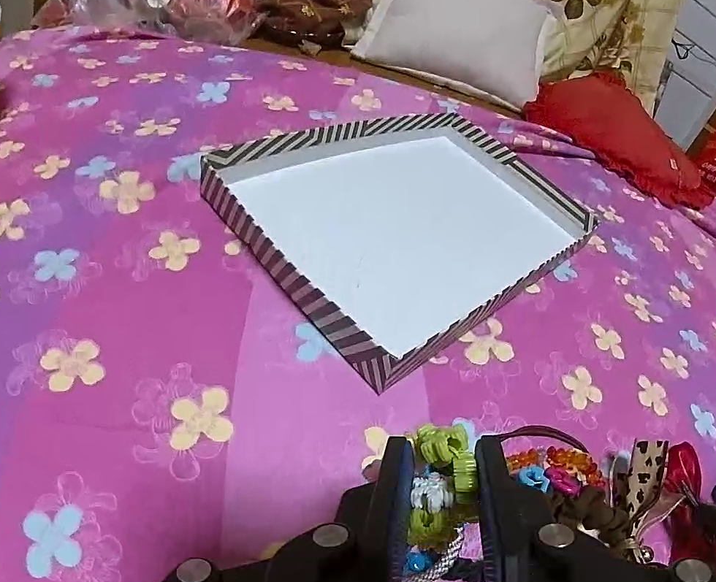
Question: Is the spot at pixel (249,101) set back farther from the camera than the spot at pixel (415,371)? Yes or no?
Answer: yes

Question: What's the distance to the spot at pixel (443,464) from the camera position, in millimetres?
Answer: roughly 113 mm

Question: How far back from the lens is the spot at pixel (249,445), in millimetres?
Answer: roughly 221 mm

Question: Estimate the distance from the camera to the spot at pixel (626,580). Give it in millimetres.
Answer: roughly 52 mm

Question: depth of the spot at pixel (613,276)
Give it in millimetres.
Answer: roughly 431 mm

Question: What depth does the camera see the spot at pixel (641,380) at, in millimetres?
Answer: roughly 325 mm

